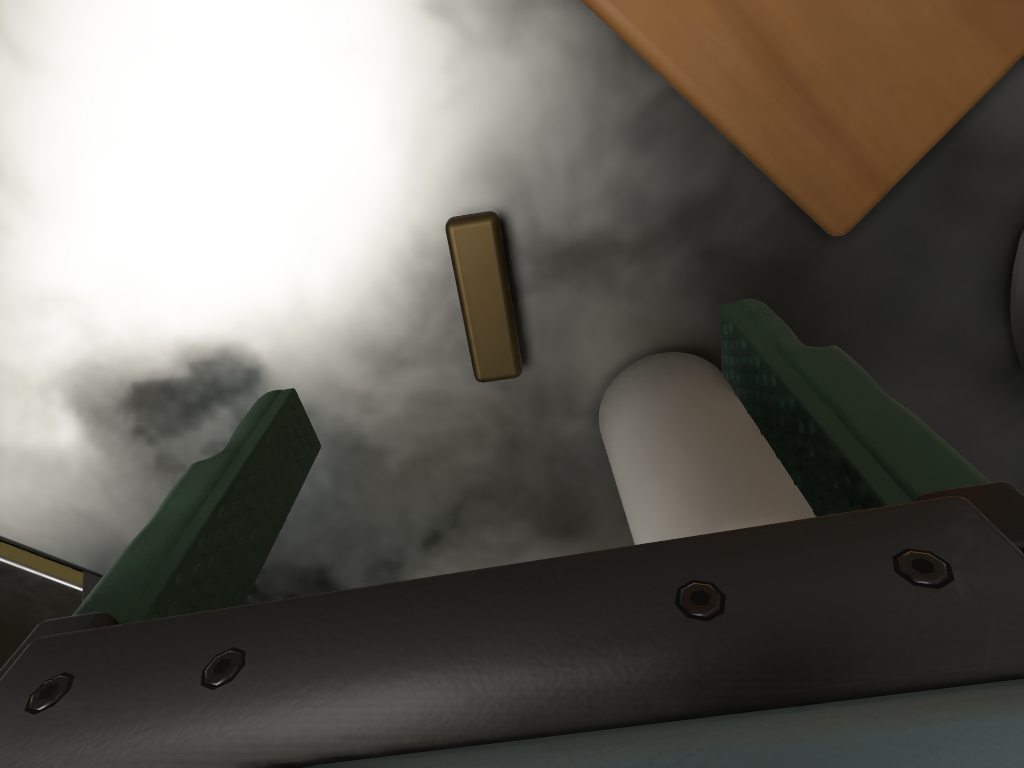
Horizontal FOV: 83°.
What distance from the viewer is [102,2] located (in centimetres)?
22.1

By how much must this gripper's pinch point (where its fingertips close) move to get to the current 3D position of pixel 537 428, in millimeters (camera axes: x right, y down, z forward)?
(15, 25, 158)

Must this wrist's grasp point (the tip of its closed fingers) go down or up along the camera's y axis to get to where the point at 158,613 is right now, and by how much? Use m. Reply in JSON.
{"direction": "down", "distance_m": 0.038}

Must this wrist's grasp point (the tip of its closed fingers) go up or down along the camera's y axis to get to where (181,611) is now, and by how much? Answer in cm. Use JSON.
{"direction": "down", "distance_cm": 3.9}

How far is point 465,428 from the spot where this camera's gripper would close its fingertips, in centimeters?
16.0

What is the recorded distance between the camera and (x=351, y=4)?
0.223 m

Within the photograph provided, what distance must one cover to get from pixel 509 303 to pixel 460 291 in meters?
0.023

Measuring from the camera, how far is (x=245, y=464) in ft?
0.410

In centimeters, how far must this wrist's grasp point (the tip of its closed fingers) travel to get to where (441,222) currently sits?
13.3

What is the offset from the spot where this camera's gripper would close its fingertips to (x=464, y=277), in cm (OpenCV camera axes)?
(-2.0, -4.7, 10.6)

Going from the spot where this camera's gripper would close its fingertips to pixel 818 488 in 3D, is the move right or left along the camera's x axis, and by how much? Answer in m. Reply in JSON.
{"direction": "right", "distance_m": 0.054}

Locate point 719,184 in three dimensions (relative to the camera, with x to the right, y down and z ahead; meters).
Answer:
(0.092, -0.088, 0.256)

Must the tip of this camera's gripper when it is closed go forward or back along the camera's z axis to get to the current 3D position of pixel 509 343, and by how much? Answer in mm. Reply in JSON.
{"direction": "forward", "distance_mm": 121}

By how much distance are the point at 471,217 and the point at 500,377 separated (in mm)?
77

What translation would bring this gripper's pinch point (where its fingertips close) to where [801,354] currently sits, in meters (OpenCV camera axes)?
(0.058, -0.005, -0.040)

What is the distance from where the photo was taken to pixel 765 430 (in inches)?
4.84

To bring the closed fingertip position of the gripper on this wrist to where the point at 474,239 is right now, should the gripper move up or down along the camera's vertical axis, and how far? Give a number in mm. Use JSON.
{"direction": "up", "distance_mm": 62}

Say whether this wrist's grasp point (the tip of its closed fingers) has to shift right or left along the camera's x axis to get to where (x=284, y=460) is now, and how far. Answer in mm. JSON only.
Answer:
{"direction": "left", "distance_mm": 54}

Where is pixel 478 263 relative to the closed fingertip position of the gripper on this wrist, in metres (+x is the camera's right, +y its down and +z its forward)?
(-0.013, -0.052, 0.104)

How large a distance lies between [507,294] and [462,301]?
0.068ft
